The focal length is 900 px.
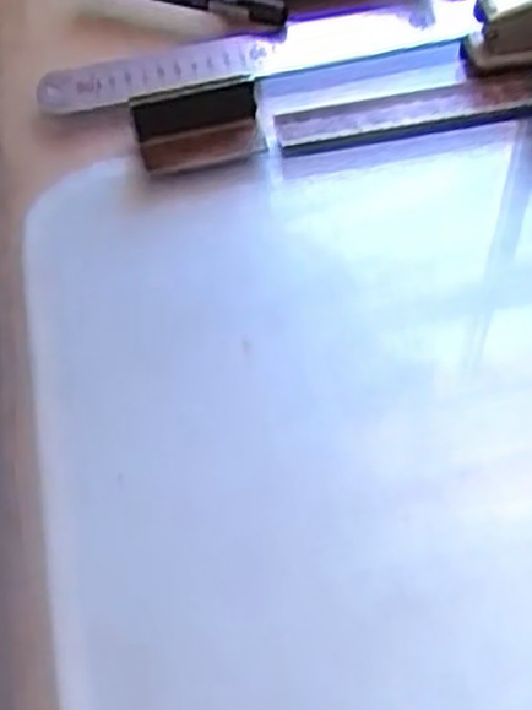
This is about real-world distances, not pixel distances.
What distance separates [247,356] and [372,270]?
0.277ft

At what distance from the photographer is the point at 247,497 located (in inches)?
16.51

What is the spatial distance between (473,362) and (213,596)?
18.2 cm

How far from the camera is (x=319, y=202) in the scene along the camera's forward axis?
535 mm

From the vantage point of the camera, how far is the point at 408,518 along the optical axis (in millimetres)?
410

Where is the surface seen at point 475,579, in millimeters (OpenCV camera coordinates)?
(94, 100, 392)

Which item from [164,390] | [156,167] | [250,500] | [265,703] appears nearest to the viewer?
[265,703]

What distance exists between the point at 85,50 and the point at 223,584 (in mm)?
415

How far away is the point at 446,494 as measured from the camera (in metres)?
0.419

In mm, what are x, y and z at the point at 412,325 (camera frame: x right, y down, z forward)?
(77, -14, 482)

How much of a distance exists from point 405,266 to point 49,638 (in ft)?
0.883

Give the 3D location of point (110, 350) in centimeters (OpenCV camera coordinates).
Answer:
(-8.1, -0.1, 47.9)

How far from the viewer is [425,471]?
42.6 centimetres

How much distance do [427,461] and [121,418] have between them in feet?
0.502

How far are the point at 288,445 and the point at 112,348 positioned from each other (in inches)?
4.39

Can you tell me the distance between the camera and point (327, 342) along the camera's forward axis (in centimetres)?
47.7

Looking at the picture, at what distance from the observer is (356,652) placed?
0.369 metres

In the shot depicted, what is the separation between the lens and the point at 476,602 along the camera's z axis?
38.5 centimetres

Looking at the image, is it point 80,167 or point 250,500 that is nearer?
point 250,500

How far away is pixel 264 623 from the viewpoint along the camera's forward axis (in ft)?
1.253

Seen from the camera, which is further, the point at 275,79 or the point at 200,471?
the point at 275,79

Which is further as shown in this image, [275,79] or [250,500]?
[275,79]

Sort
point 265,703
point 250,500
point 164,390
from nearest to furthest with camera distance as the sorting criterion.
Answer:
point 265,703, point 250,500, point 164,390
